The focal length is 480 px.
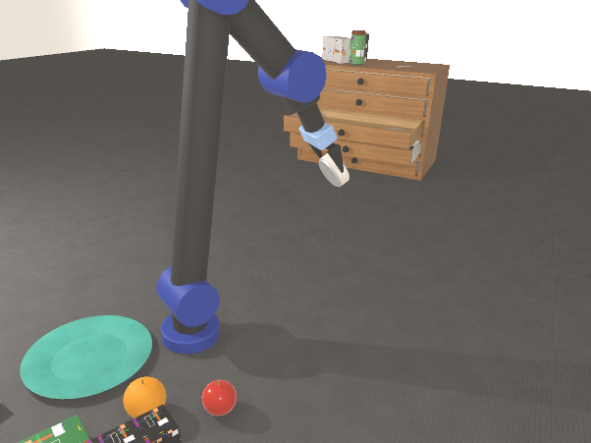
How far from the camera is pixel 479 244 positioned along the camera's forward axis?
1.561 metres

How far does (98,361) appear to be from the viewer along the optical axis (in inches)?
40.34

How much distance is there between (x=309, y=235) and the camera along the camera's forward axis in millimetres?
1590

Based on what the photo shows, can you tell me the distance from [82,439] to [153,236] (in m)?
0.823

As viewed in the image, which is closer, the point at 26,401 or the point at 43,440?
the point at 43,440

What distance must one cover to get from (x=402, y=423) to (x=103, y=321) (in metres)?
0.706

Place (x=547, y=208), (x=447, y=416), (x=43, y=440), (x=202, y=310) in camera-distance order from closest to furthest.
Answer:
(x=43, y=440) → (x=447, y=416) → (x=202, y=310) → (x=547, y=208)

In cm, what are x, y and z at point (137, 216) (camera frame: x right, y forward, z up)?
(-55.1, 169.0, 1.8)

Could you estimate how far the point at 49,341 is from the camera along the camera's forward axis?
1069mm

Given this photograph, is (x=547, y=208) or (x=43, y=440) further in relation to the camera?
(x=547, y=208)

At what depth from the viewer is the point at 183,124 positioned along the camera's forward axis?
91.3 centimetres

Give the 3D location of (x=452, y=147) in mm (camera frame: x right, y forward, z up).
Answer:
(817, 2533, 385)

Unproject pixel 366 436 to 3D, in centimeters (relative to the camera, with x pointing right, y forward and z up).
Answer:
(12.8, 87.4, -38.7)

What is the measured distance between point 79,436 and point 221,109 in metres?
0.625

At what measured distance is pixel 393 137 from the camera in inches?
72.87

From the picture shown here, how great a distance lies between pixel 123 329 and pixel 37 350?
0.177 m

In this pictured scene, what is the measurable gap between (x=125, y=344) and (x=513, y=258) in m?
1.130

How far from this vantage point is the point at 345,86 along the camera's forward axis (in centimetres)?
205.6

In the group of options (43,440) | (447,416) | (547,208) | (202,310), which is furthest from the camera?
(547,208)

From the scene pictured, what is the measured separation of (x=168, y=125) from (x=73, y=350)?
6.495 feet

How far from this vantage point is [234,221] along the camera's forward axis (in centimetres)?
167.1

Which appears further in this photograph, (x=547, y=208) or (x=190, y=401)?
(x=547, y=208)

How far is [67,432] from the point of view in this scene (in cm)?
81.7
